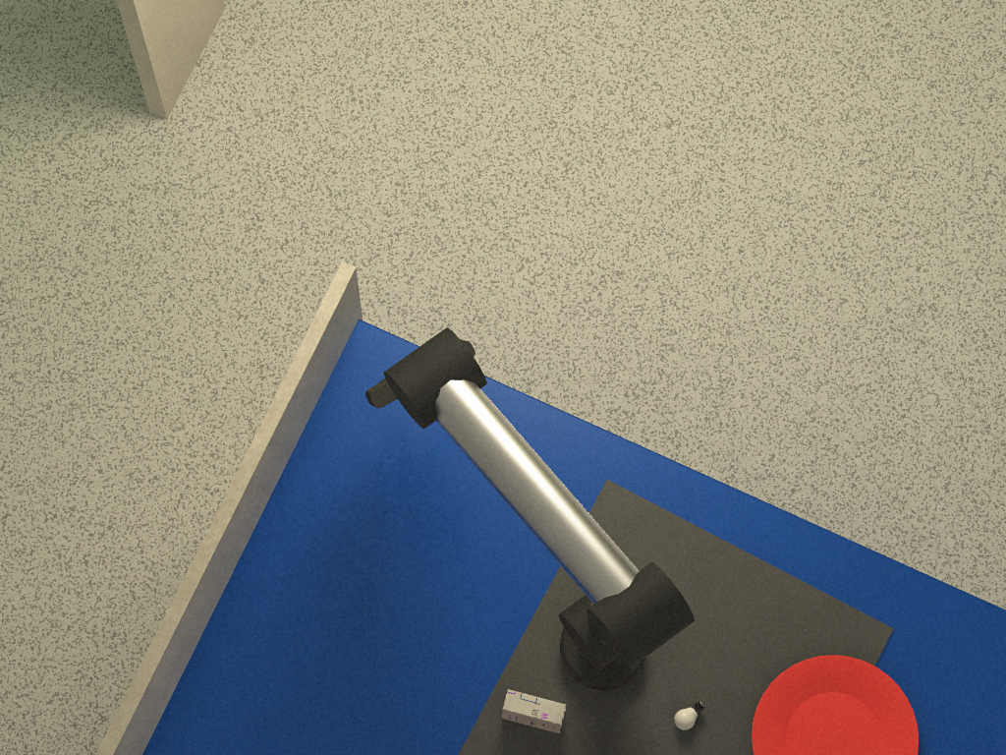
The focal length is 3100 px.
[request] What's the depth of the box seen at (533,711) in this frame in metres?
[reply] It's roughly 4.04 metres from the lens.
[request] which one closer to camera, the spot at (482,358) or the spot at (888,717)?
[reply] The spot at (888,717) is nearer the lens.
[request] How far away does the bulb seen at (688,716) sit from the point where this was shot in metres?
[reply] The bulb seen at (688,716) sits about 4.09 metres away.
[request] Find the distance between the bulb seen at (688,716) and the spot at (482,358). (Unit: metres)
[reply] About 0.99 metres.
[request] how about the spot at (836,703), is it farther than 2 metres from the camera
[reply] Yes
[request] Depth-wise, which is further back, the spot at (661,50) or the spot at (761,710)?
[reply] The spot at (661,50) is farther.
